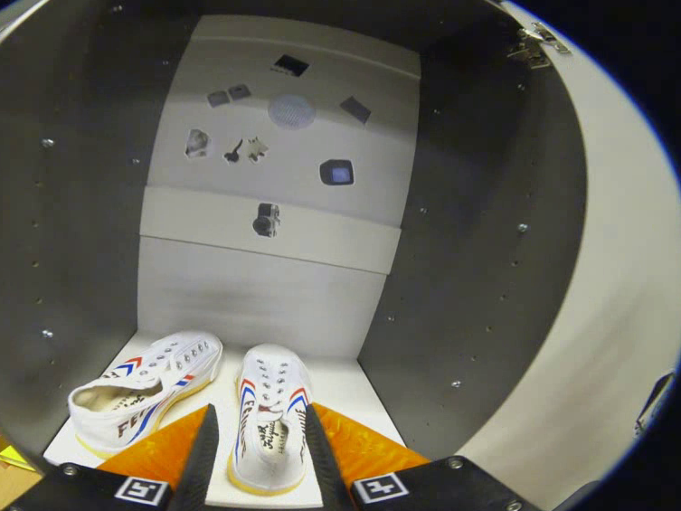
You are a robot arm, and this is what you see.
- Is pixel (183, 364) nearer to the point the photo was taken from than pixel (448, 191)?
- yep
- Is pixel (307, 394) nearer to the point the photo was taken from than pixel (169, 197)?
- yep
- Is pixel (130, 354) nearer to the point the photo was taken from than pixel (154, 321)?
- yep
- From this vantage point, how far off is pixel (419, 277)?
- The z-distance from the camera to pixel (419, 277) is 35.6 cm.
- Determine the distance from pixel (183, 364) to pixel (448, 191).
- The actual distance between pixel (183, 364) and pixel (448, 191) is close to 35.0 cm.
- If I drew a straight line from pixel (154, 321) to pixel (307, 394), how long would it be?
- The Euclidean distance from pixel (154, 321) to pixel (307, 394) measures 25.8 cm.
